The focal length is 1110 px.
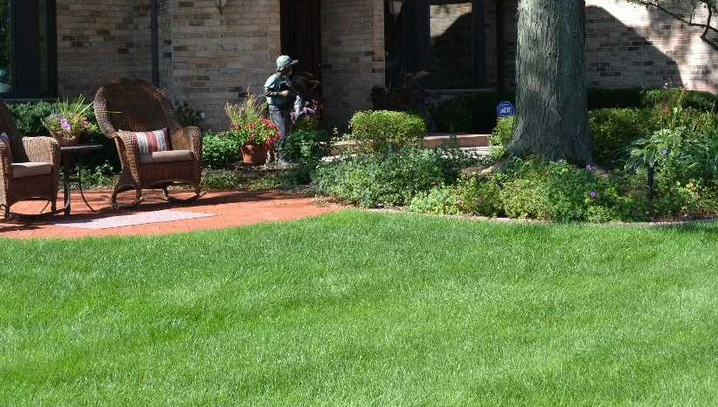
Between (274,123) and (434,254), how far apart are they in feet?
21.6

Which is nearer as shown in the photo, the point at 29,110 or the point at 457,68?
the point at 29,110

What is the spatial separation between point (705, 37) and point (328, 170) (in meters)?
8.09

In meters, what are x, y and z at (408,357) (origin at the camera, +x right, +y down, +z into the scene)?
(0.23, 0.71, 5.09)

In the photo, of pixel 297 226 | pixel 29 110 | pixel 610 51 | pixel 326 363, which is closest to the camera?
pixel 326 363

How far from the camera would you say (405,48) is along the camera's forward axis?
1807cm

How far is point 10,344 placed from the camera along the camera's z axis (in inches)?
212

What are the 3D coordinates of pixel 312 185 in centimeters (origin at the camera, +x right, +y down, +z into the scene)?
(-49, -19, 1159)

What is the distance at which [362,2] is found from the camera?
16.5m

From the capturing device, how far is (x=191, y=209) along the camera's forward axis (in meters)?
10.3

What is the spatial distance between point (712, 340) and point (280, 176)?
7446 millimetres

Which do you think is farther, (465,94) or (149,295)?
(465,94)

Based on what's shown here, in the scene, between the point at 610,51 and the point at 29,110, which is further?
the point at 610,51

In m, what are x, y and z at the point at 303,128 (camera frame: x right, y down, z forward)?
(-0.72, -0.98, 14.39)

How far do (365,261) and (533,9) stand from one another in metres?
4.63

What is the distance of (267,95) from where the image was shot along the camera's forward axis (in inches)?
535

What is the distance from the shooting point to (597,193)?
878 cm

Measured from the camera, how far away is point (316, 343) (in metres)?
5.34

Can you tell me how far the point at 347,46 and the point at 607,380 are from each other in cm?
1248

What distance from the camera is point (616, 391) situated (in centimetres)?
459

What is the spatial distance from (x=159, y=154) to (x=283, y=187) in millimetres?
1595

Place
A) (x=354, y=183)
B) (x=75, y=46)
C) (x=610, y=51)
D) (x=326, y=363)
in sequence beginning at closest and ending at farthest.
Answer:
(x=326, y=363), (x=354, y=183), (x=75, y=46), (x=610, y=51)

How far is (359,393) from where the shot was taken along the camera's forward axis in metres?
4.59
